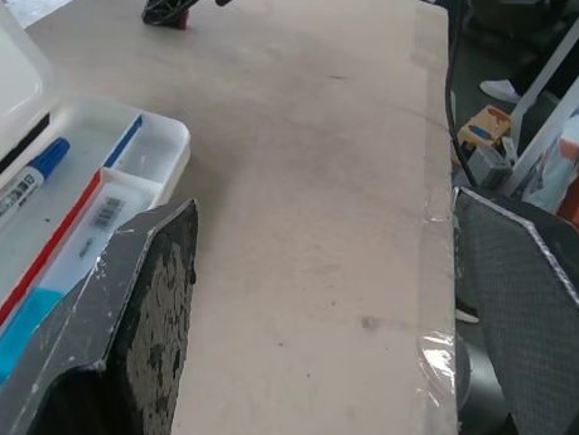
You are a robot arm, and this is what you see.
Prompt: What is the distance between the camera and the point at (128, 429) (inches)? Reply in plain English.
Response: In camera coordinates, the point at (128, 429) has a depth of 2.5 in.

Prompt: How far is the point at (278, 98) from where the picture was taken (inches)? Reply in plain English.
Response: From the viewpoint of this photo, the point at (278, 98) is 15.1 in away.

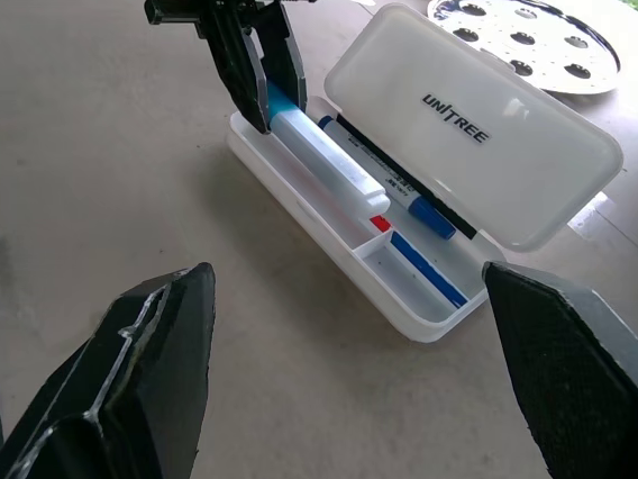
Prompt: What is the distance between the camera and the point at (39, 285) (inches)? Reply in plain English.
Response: In camera coordinates, the point at (39, 285) has a depth of 8.7 in.

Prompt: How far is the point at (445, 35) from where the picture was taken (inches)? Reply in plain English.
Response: From the viewpoint of this photo, the point at (445, 35) is 11.4 in away.

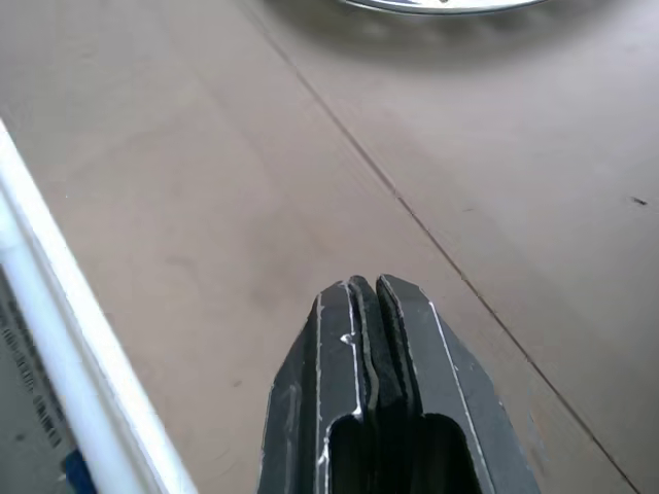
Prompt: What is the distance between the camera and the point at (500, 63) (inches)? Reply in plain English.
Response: In camera coordinates, the point at (500, 63) has a depth of 5.9 in.

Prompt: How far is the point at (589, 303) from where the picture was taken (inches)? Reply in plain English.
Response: From the viewpoint of this photo, the point at (589, 303) is 4.6 in away.

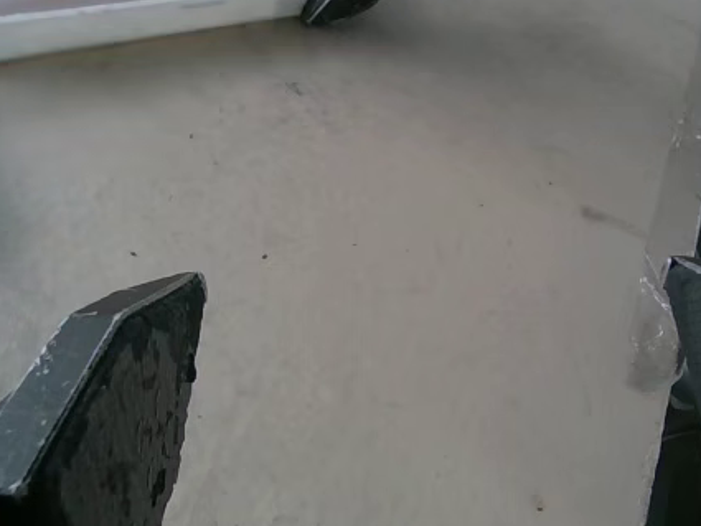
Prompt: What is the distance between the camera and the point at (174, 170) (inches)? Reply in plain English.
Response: In camera coordinates, the point at (174, 170) has a depth of 8.2 in.

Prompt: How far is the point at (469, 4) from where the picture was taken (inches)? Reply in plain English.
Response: From the viewpoint of this photo, the point at (469, 4) is 13.2 in away.

